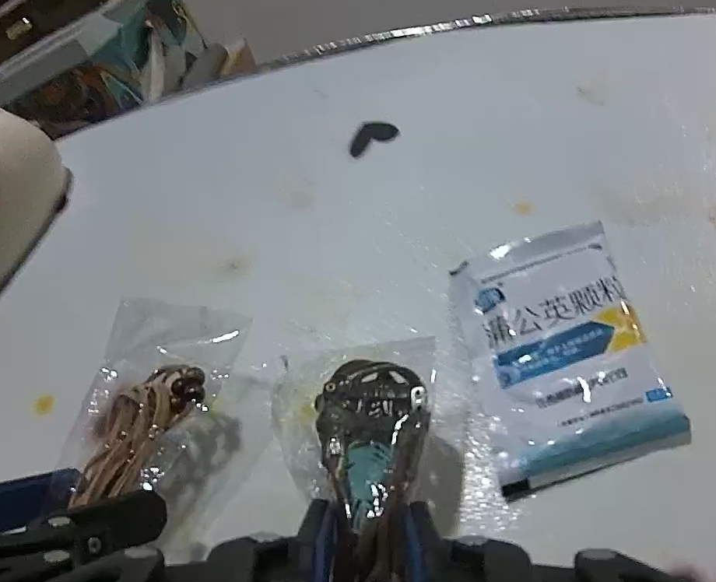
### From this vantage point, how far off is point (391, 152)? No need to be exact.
31 centimetres.

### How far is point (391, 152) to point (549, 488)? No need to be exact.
20 centimetres.

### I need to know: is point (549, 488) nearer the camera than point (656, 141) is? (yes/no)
Yes.

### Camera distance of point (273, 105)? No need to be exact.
38 centimetres.

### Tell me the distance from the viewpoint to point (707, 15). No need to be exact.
32 centimetres.

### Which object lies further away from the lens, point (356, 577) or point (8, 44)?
Point (8, 44).

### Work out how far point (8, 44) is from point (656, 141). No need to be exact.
98 centimetres.

